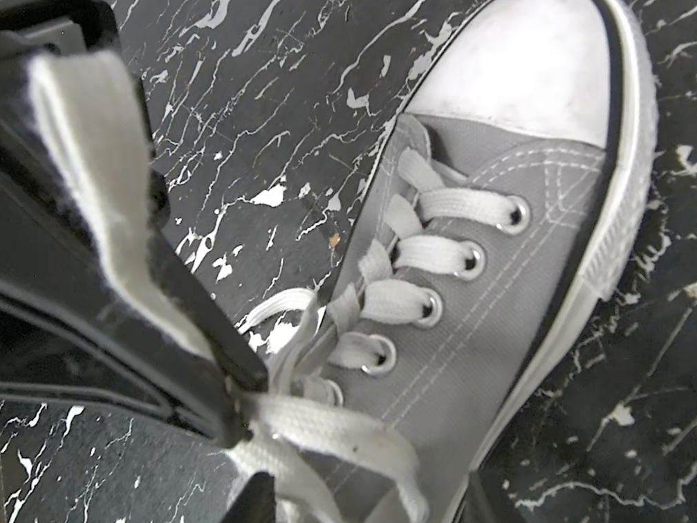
1. Should a person facing the camera turn right to look at the shoe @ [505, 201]? Return JSON.
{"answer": "no"}
2. If the shoe were pushed to the right in the image, would it end up nearer the photo's centre? Return JSON.
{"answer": "no"}
3. Ranking the objects by how close they appear to the image's bottom edge, closest first, does the shoe rank above the white toe cap @ [518, 75]? Return JSON.
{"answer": "yes"}
